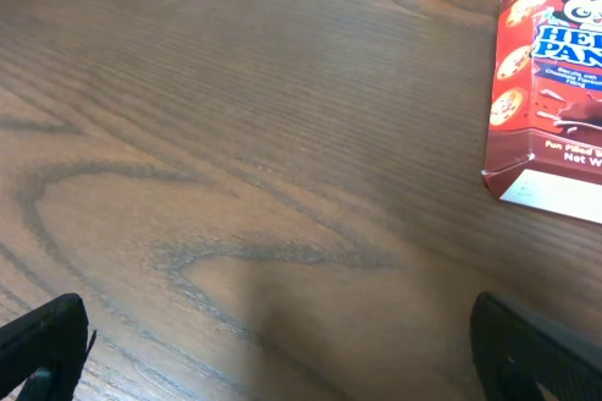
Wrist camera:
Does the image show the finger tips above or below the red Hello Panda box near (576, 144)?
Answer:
below
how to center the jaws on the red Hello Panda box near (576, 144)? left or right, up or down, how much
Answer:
right by 5.2 inches, then up by 0.5 inches
